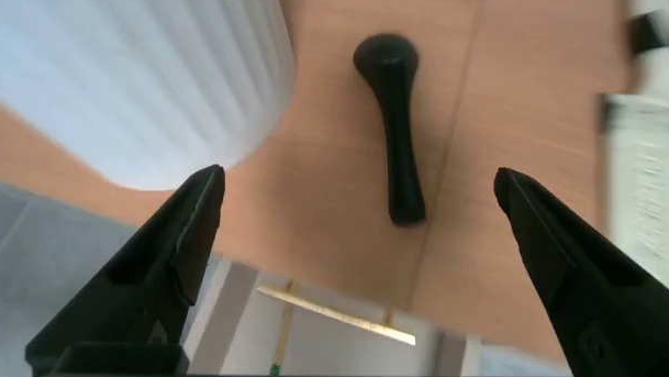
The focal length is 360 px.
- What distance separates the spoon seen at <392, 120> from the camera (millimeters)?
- about 259 millimeters
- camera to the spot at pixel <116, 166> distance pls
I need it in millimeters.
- about 228 millimeters
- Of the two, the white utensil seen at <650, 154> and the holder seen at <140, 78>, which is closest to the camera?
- the holder
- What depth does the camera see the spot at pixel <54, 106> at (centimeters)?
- about 16.9 centimeters
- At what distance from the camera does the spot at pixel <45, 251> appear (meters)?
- about 1.069 meters
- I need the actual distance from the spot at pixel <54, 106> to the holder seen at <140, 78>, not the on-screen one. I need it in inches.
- about 1.9 inches
